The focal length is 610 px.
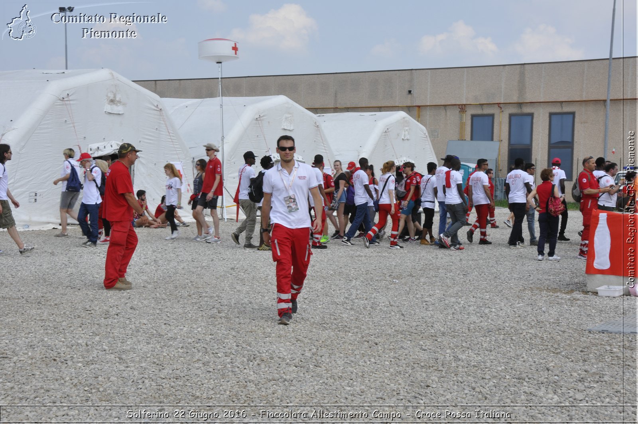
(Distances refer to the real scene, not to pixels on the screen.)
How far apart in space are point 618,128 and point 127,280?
29.0 metres

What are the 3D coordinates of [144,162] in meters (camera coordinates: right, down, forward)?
(-4.85, -1.37, 17.14)

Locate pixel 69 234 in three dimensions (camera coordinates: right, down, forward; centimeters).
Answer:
(-535, 48, 1320)

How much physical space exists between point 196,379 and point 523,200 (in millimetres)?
8882

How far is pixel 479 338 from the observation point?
17.3ft

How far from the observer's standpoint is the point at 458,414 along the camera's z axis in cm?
362

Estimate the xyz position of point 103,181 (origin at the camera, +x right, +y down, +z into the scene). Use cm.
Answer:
(-412, -59, 1177)

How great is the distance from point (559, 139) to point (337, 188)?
23.0 metres

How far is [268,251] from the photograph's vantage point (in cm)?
1084

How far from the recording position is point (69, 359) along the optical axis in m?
4.52

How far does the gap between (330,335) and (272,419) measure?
1819mm

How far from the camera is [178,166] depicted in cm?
1773

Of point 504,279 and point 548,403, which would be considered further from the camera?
point 504,279

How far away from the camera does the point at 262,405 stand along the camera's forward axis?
3717 mm

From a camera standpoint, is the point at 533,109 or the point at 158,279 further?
the point at 533,109

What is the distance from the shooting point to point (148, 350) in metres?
4.77

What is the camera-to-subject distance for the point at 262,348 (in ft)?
16.0

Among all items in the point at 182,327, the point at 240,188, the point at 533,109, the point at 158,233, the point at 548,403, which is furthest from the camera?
the point at 533,109

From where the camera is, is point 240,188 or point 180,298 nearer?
point 180,298

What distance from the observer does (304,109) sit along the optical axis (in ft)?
70.1

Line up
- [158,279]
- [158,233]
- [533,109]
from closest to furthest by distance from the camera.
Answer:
[158,279]
[158,233]
[533,109]

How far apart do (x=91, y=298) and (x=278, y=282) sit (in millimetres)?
2338

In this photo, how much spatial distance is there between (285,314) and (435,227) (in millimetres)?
11151
